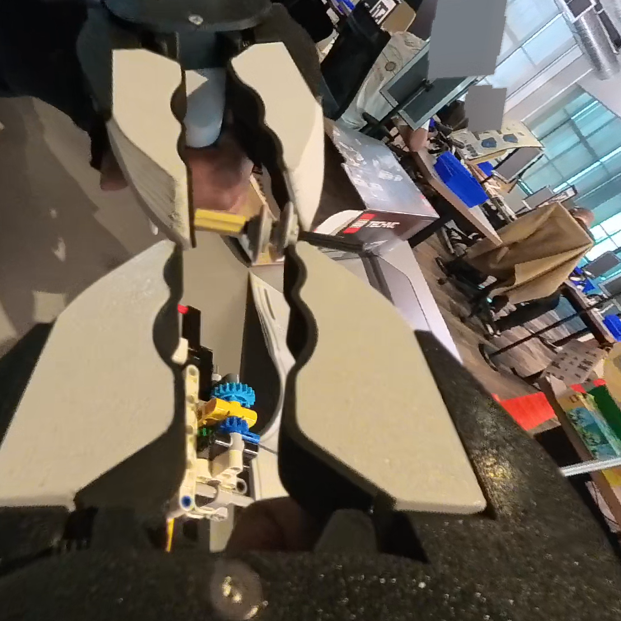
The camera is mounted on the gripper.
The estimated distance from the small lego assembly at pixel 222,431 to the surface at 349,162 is 13.4 inches.
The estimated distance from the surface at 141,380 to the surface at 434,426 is 2.0 inches.
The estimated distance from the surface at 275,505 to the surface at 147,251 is 3.4 inches.
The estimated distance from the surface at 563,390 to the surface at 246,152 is 65.5 inches.
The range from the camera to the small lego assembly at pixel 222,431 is 8.1 inches.
